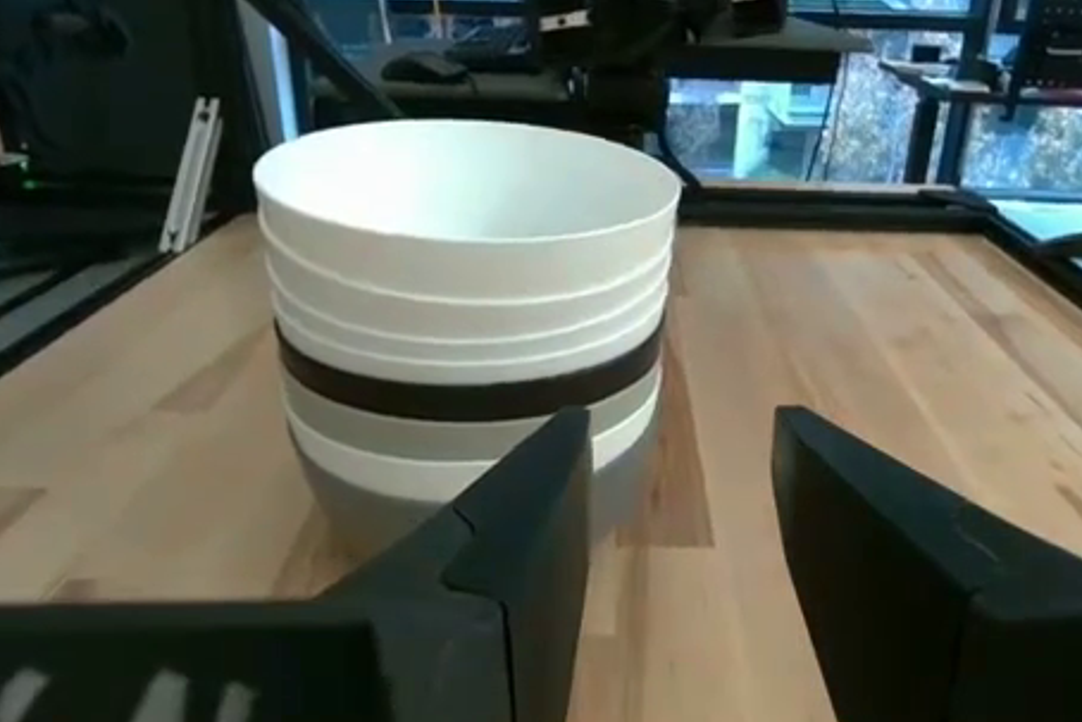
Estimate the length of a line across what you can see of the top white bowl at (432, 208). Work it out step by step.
Real size ≈ 13.8 cm
Edges: (259, 202), (674, 218)
Size in the image = √((674 − 259)² + (218 − 202)²) = 415 px
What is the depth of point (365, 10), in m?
3.491
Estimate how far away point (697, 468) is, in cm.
40.0
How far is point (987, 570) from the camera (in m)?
0.062
